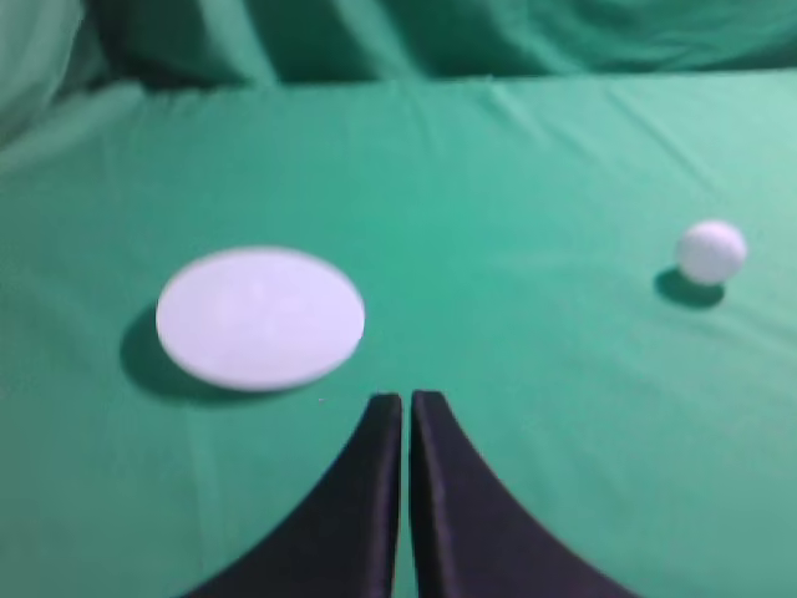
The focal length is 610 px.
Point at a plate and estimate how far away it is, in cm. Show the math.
Pixel: (262, 318)
Opposite edges: (156, 318), (364, 318)
Size in pixels = 364 - 156 = 208 px
Real size ~ 11.8 cm
Distance = focal length * real size / size in pixels = 610 * 11.8 / 208 = 34.6 cm
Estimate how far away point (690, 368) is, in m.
0.343
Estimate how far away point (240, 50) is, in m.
0.674
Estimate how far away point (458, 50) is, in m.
0.726
